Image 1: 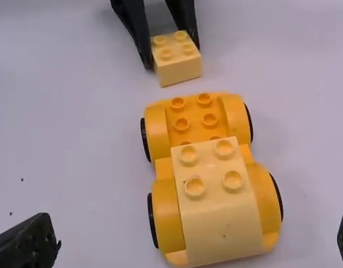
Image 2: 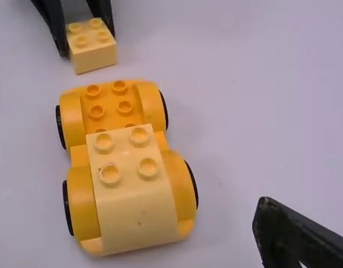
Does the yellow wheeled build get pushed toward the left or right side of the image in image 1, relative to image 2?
Right
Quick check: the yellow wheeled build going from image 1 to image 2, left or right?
Left
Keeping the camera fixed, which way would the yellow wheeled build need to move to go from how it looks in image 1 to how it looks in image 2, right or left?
Left
